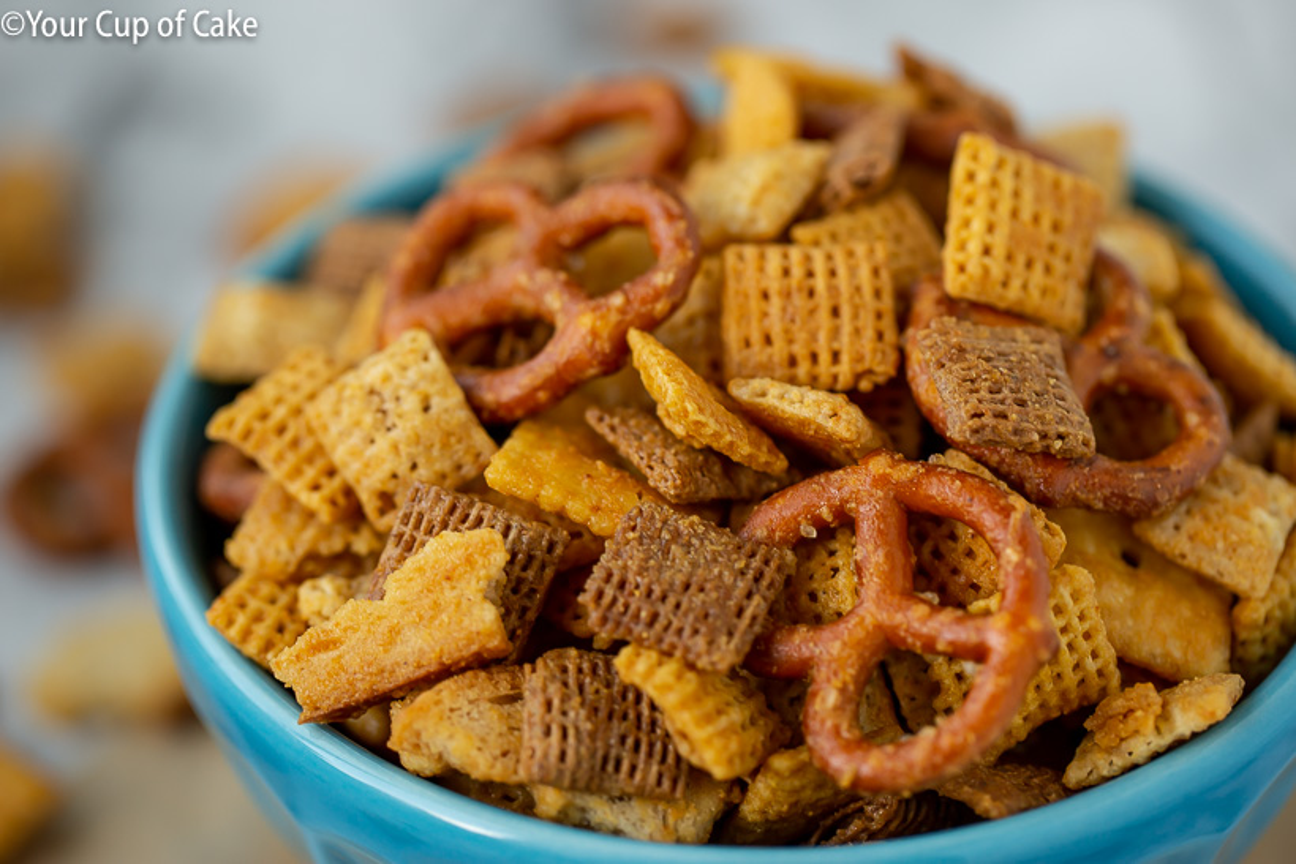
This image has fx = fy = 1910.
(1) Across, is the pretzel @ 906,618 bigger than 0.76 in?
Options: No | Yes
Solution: Yes
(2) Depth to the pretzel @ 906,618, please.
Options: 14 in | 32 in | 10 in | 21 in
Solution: 10 in
